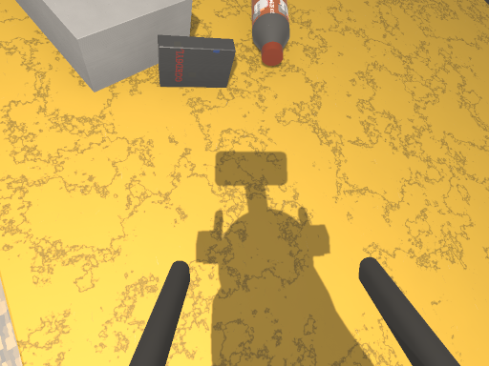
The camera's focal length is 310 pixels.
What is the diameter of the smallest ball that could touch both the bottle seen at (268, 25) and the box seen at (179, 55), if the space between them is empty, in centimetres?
5.2
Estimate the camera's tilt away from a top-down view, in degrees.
28
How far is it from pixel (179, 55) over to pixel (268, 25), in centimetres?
14.3
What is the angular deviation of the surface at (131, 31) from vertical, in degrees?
0
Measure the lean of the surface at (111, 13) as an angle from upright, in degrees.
90
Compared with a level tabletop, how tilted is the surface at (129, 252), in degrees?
0
